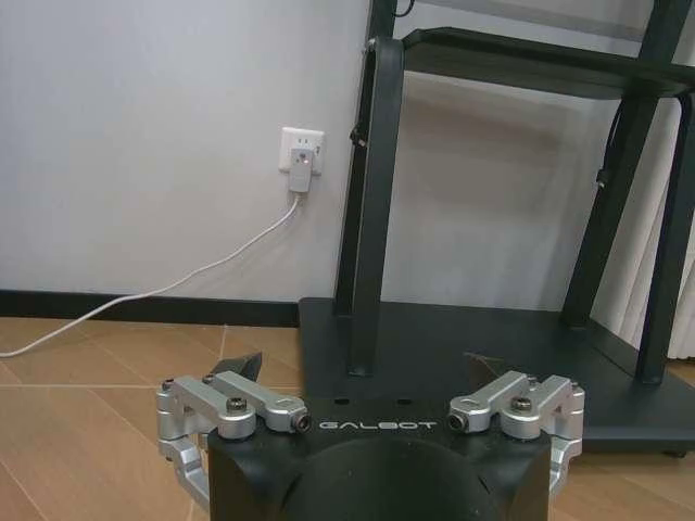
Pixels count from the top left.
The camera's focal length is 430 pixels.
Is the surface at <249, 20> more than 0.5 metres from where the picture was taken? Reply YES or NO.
YES
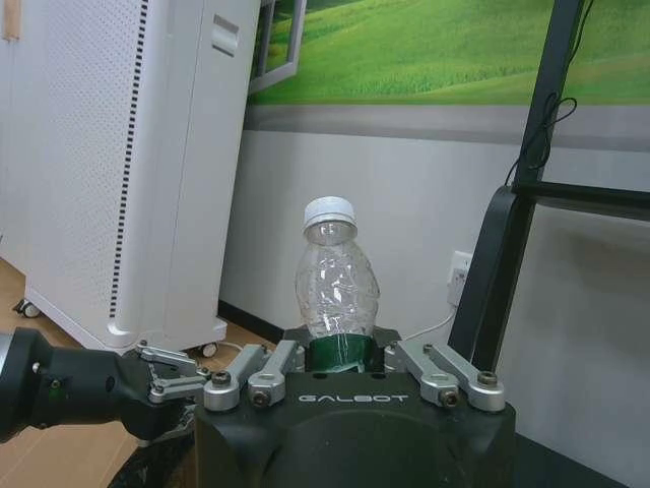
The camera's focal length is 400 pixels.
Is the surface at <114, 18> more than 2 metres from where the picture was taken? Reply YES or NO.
NO
